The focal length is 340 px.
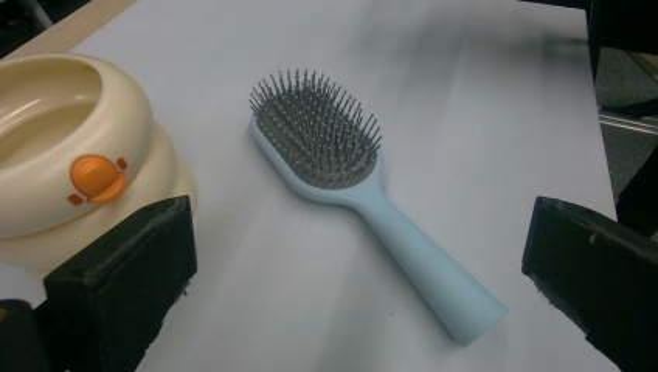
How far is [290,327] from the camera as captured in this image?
0.617 ft

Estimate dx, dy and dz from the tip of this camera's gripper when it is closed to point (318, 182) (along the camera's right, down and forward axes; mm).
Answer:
(-16, -10, 106)

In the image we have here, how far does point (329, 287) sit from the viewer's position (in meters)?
0.201

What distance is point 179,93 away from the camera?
30.4 centimetres

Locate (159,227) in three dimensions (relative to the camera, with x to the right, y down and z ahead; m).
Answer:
(-0.036, 0.009, 0.070)

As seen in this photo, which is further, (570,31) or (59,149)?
(570,31)

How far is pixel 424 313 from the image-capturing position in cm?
19.2

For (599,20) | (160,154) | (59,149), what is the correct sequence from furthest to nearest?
(599,20) → (160,154) → (59,149)

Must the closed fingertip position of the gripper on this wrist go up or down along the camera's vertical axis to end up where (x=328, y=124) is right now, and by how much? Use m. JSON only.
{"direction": "up", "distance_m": 0.051}

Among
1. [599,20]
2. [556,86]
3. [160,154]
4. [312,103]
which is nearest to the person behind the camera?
[160,154]

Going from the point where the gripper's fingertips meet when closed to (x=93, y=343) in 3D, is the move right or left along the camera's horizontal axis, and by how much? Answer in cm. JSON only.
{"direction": "left", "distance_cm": 4.8}

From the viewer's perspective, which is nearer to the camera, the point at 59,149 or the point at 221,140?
the point at 59,149

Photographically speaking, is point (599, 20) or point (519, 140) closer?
point (519, 140)

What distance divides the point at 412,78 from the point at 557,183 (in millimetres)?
151

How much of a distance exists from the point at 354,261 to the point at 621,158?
49.03 inches

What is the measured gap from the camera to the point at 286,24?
37.0 cm

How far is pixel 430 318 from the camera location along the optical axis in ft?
0.626

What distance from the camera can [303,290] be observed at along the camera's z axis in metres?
0.200

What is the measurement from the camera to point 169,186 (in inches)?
7.42

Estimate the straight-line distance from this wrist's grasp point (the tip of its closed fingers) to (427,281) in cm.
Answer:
9.2

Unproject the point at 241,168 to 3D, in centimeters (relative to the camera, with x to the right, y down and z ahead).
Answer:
(-6.6, -1.4, 25.4)

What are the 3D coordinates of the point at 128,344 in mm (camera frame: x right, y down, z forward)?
(-36, 29, 61)

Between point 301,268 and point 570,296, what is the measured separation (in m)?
0.153

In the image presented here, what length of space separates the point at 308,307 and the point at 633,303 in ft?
0.513

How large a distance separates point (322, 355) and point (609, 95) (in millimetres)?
1495

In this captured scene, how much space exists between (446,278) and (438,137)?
13.1cm

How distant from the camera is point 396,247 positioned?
0.644 feet
